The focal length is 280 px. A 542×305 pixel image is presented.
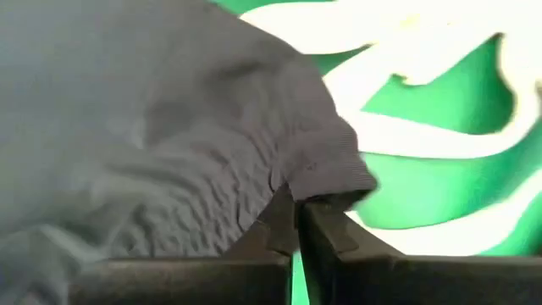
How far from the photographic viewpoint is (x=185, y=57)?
6.61 inches

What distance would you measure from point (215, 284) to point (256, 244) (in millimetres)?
27

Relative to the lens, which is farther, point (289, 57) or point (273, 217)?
point (289, 57)

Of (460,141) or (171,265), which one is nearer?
(171,265)

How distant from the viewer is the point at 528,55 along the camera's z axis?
0.173 metres

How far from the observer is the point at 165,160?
6.78 inches

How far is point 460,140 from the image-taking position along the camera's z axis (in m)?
0.176

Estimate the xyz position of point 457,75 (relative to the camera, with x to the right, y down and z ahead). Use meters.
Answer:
(0.123, -0.051, 0.179)

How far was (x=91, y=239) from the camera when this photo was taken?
0.174m

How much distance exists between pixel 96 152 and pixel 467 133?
0.242 meters

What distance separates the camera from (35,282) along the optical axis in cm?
17.1

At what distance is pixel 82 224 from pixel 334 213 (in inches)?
6.75

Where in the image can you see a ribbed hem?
(326, 165)

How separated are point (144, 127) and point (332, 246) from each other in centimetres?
15.1

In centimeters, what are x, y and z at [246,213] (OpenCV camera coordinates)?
(-1.5, 3.7, 16.7)

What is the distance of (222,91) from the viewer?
16.6 cm

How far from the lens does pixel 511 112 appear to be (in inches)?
7.03

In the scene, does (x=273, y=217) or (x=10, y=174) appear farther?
(x=10, y=174)
